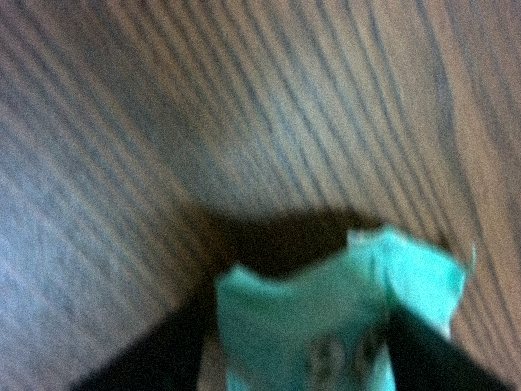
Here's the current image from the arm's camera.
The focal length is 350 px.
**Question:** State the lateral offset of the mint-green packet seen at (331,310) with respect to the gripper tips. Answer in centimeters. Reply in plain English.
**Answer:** Taken left-right from the claw, the mint-green packet seen at (331,310) is located 0.9 cm right.

